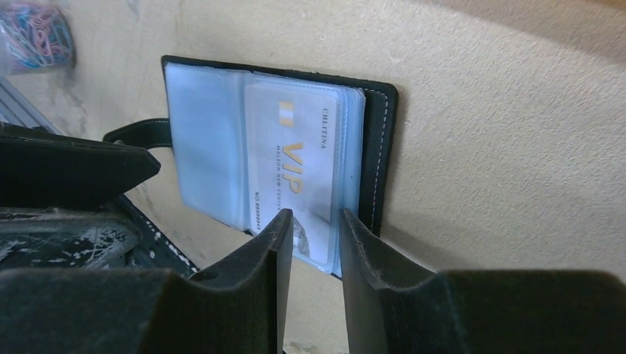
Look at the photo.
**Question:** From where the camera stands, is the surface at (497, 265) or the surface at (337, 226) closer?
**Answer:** the surface at (497, 265)

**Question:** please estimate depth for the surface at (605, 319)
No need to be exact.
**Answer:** 3 centimetres

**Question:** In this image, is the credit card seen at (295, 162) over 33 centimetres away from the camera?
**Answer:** no

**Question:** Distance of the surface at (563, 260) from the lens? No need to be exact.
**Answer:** 11 centimetres

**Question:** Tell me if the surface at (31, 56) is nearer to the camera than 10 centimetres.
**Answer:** no

